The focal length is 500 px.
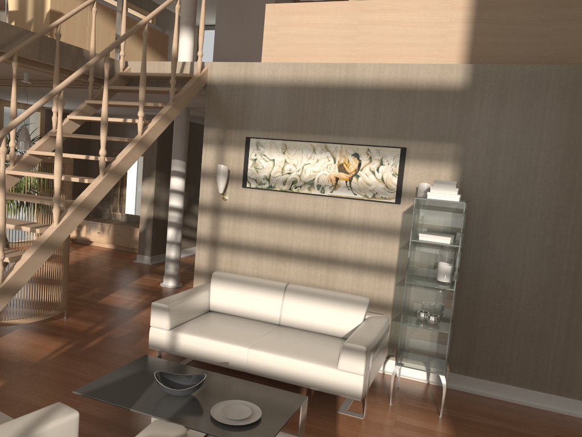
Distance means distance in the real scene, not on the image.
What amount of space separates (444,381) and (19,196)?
3.44 metres

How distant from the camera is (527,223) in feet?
13.2

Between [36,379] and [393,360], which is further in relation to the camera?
[393,360]

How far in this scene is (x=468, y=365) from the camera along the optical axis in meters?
4.26

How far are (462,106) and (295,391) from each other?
8.75 feet

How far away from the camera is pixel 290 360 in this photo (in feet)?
11.9

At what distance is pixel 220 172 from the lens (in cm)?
482

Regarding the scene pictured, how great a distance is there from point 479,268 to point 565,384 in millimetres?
1112

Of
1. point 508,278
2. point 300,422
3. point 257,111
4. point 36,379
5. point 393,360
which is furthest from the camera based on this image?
point 257,111

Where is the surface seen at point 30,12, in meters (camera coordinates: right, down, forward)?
(-2.97, -2.34, 5.75)

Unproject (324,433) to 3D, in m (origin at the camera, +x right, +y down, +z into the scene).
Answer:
(0.23, 1.44, 3.37)

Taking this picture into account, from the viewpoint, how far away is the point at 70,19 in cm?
593

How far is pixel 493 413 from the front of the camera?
12.7 ft

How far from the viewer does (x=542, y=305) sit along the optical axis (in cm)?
402

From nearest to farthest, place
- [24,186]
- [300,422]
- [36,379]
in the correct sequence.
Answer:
[300,422]
[36,379]
[24,186]

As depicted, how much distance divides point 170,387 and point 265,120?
2.62 m

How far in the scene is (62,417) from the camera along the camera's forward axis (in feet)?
7.21

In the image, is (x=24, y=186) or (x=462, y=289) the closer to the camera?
(x=462, y=289)

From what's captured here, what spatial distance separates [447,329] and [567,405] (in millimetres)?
1234

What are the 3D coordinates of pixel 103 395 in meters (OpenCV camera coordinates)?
(-1.12, 1.05, 3.01)

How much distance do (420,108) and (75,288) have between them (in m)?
4.70

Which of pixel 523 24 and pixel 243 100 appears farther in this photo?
pixel 243 100

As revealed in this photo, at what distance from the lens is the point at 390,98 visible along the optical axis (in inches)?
171
